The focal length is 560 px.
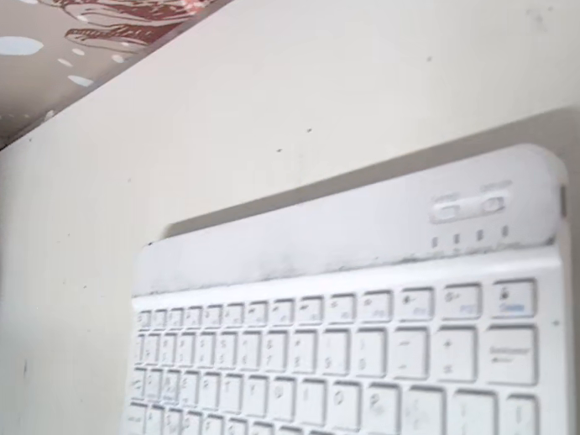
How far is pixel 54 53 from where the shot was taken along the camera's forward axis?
519 millimetres

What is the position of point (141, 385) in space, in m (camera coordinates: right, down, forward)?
(-0.076, 0.083, 0.299)

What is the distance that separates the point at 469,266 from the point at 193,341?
0.151m

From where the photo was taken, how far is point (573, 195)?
15.5cm

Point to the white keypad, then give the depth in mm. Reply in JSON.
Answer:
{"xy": [324, 395], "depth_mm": 197}

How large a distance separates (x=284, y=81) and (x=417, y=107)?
0.088 m

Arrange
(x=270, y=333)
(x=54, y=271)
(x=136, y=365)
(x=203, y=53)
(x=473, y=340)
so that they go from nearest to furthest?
(x=473, y=340)
(x=270, y=333)
(x=136, y=365)
(x=203, y=53)
(x=54, y=271)

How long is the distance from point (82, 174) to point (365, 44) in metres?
0.298

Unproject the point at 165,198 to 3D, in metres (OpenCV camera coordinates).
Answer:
(-0.072, -0.009, 0.349)

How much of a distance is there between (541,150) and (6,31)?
0.472m

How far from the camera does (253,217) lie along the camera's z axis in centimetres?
25.3

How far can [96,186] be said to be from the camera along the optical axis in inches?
17.34

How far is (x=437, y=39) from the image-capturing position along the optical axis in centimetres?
20.8

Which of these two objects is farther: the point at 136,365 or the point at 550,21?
the point at 136,365

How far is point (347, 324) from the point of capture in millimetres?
198

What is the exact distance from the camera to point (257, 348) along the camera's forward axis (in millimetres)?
231

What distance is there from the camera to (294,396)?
0.209 metres

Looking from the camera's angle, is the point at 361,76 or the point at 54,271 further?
the point at 54,271
